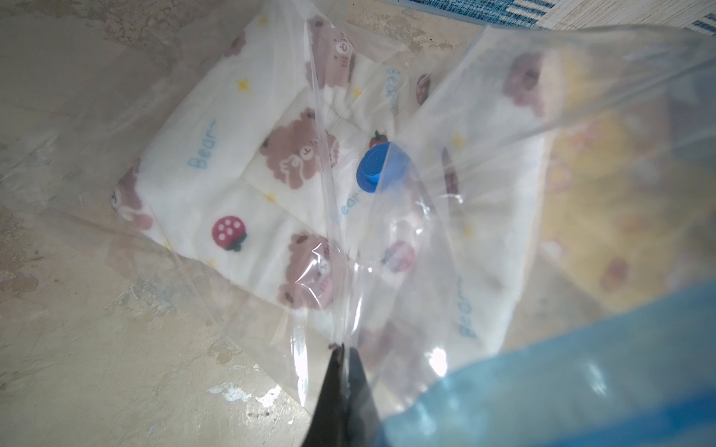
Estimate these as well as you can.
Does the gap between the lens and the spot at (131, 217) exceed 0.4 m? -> No
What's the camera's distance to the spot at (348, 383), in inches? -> The depth is 2.9 in.
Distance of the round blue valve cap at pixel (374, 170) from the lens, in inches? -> About 10.3 in from the camera.
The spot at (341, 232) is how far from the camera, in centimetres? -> Its depth is about 27.2 cm.
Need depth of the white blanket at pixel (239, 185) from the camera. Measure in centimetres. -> It's about 26.2 cm away.
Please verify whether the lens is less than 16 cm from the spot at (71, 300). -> No
